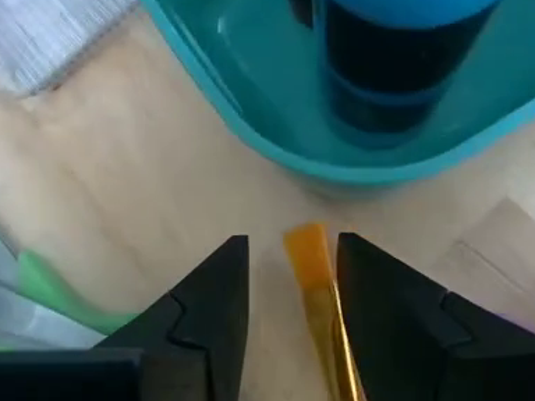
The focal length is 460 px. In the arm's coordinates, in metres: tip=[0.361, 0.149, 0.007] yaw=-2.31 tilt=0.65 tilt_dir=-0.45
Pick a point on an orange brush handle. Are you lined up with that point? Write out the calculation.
Orange brush handle: at (309, 269)
Spot straight below the gripper: (309, 264)
Gap right in the picture ≈ 0.001 m
Gap up in the picture ≈ -0.001 m
Picture right, in the arm's axes = (cos(yaw), sin(yaw)) = (cos(-2.31), sin(-2.31)) = (-0.674, -0.739)
Picture up, in the arm's axes = (-sin(yaw), cos(yaw)) = (0.739, -0.674)
Move = gap right * picture right + gap up * picture up = 0.001 * (-0.674, -0.739) + (-0.001) * (0.739, -0.674) = (-0.001, 0.000) m
Goal = tip + move = (0.361, 0.149) + (-0.001, 0.000) = (0.360, 0.149) m
Length of the move = sqrt((-0.001)^2 + 0.000^2) = 0.001 m
Lined up (within 0.02 m)? 0.001 < 0.02, so yes
